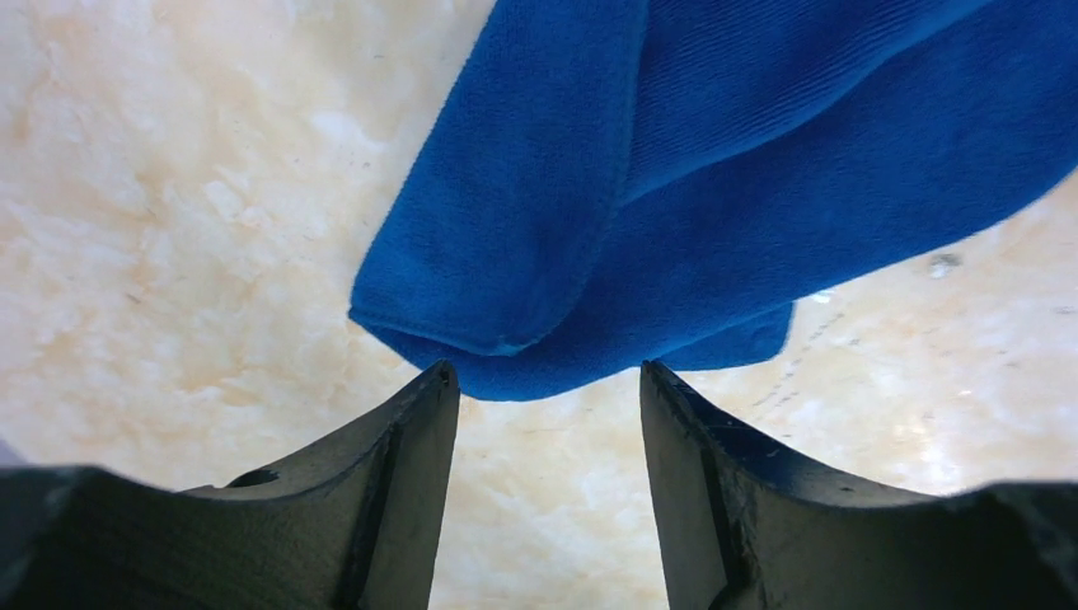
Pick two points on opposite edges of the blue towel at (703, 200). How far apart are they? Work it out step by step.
Physical size: about 18.4 cm
Edges: (397, 200), (1032, 200)
Apparent size = 1032 - 397 = 635 px
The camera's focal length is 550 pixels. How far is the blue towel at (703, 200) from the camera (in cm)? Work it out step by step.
Depth = focal length * physical size / apparent size = 550 * 18.4 / 635 = 15.9 cm
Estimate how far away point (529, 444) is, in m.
0.250
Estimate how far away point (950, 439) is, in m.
0.198
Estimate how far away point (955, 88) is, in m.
0.138
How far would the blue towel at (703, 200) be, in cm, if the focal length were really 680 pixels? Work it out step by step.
Depth = focal length * physical size / apparent size = 680 * 18.4 / 635 = 19.7 cm
